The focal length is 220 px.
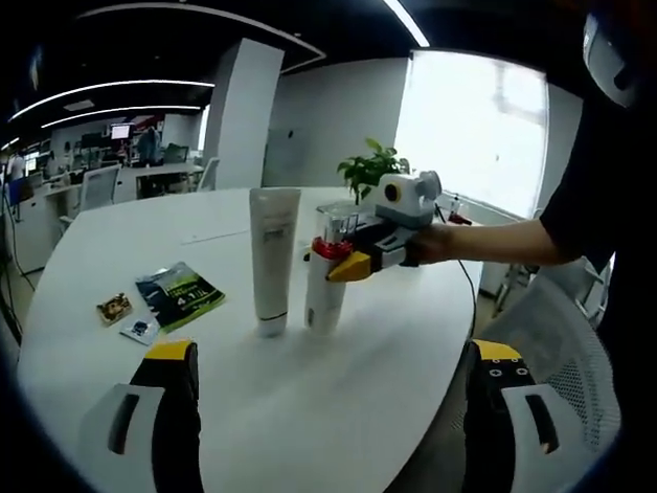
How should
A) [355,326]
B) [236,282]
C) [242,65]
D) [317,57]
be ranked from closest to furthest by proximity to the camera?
[355,326] → [236,282] → [242,65] → [317,57]

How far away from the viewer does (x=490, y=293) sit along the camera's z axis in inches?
76.92

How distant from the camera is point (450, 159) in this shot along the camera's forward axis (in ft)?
6.673

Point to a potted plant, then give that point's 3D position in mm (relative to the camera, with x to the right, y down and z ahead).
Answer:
(368,167), at (192, -377, 1005)

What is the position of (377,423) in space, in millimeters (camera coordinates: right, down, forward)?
(49, 182, 169)

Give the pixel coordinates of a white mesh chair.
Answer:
(565, 350)

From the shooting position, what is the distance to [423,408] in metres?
0.184

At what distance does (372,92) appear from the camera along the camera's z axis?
2354 mm

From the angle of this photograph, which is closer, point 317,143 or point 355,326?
point 355,326

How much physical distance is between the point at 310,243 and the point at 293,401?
0.427 m

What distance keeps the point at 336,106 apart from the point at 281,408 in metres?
3.350

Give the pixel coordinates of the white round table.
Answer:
(120, 234)

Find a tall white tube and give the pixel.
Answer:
(274,261)

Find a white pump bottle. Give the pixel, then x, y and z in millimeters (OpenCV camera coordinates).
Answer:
(325, 292), at (-3, 53, 252)

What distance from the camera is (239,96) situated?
7.375 feet

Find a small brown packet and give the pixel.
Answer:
(114, 307)

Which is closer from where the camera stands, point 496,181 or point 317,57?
point 496,181

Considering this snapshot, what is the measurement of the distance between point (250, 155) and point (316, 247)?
3.038 m

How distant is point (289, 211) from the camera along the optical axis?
222mm

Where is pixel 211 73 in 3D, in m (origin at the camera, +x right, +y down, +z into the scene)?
(-2.501, -3.630, 3.100)

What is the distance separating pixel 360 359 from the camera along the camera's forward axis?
0.254 meters

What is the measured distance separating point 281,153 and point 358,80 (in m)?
1.785

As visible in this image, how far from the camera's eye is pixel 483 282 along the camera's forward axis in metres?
1.993
